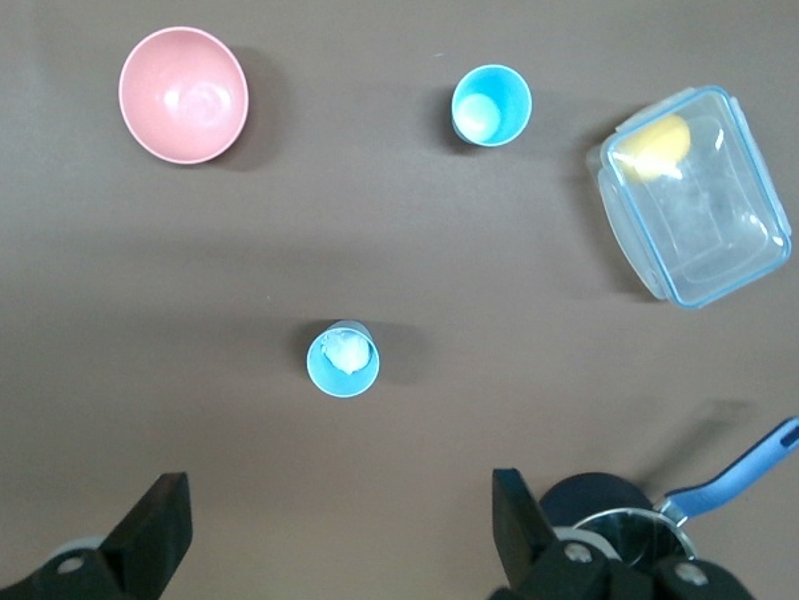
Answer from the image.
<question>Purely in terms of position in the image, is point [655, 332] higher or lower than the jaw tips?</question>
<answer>In the image, point [655, 332] appears higher than the jaw tips.</answer>
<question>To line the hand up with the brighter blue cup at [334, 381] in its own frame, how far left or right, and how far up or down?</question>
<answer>It's 0.035 m to the left and 0.098 m down.</answer>
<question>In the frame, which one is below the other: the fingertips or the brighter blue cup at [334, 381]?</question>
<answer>In the frame, the fingertips are below the brighter blue cup at [334, 381].</answer>
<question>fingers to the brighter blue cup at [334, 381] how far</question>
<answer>Close to 0.444 m.</answer>
